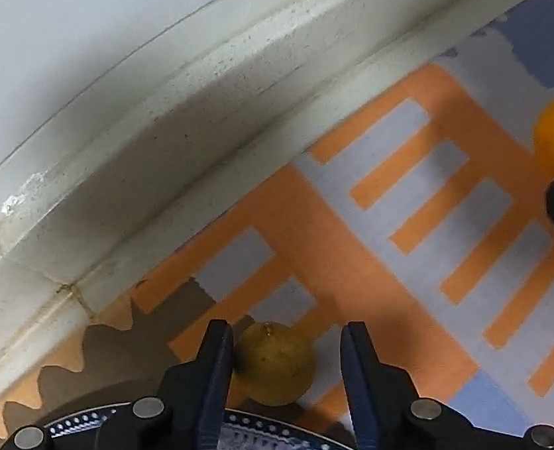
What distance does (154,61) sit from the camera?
0.424 feet

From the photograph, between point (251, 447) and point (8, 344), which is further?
point (8, 344)

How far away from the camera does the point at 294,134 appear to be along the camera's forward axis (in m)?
0.169

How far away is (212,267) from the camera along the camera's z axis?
0.147 meters

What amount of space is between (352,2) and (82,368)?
0.183m

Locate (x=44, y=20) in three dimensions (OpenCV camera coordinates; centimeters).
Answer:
(-6.7, -5.9, 9.2)

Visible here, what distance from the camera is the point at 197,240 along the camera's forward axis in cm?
15.0

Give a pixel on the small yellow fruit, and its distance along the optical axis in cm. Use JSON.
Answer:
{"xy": [275, 370], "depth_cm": 11.4}

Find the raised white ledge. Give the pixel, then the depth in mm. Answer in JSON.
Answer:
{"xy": [225, 98], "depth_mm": 147}

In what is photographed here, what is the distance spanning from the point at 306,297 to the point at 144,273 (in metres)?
0.065

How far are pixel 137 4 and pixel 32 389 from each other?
0.487 feet

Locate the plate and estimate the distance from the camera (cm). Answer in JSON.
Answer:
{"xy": [291, 449], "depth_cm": 11.1}

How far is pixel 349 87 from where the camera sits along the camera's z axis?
6.93 inches

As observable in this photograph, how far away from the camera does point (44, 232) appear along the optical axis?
0.130m

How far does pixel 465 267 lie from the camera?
137 mm

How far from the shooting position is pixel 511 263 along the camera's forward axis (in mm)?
135

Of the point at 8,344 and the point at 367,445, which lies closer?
the point at 367,445

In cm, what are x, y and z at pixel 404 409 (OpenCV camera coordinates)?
(2.6, 3.8, 7.5)

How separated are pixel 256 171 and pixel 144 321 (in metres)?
0.074

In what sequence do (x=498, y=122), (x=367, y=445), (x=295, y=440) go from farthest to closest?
(x=498, y=122) > (x=295, y=440) > (x=367, y=445)
